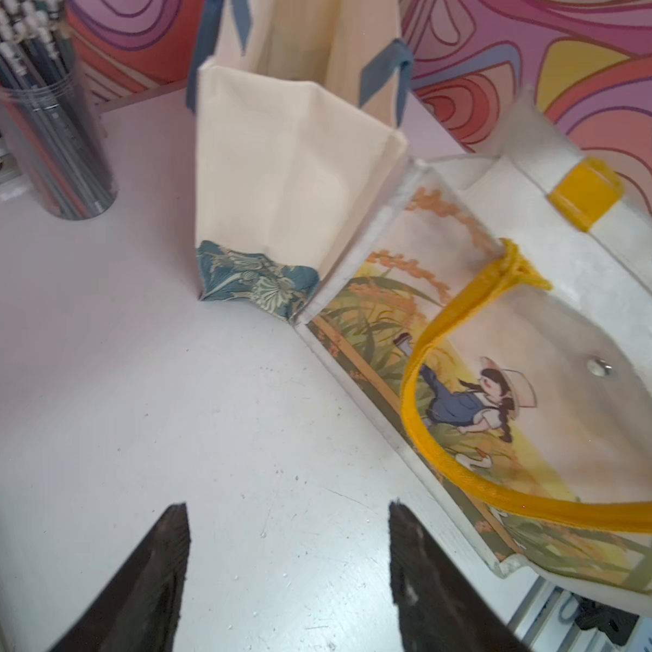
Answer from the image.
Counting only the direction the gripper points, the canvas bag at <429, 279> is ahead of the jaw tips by 17.9 centimetres.
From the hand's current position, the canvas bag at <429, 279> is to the right.
